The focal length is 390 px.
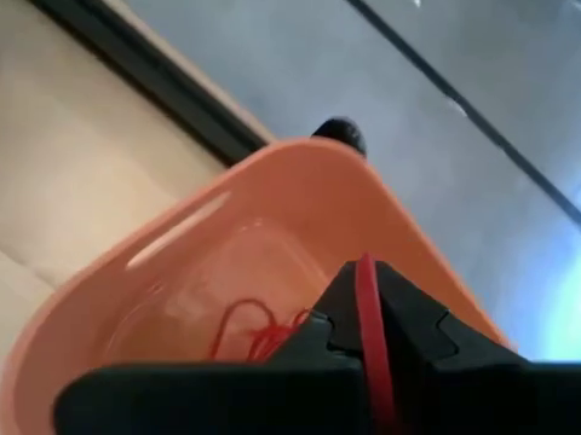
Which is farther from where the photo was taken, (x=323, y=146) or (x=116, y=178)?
(x=116, y=178)

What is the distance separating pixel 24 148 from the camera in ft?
0.654

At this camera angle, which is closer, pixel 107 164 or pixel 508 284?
pixel 107 164

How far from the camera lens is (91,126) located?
0.698 feet

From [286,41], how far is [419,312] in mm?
1410

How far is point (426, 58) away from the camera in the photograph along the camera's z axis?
1.592 metres

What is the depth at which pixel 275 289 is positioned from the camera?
220mm

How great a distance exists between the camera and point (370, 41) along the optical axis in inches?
58.53

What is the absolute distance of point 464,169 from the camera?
1501 millimetres

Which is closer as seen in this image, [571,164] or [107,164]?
[107,164]

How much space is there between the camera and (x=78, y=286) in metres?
0.125

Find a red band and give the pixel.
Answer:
[375, 332]

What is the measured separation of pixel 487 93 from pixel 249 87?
109.9 centimetres

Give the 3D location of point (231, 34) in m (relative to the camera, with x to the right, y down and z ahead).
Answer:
(-0.184, -0.584, 1.270)

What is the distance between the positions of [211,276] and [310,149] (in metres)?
0.090

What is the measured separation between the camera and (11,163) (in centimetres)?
19.6

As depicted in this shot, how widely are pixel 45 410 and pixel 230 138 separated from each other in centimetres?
14.7

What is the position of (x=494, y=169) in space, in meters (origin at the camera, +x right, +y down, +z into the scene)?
(0.848, -0.199, 1.565)
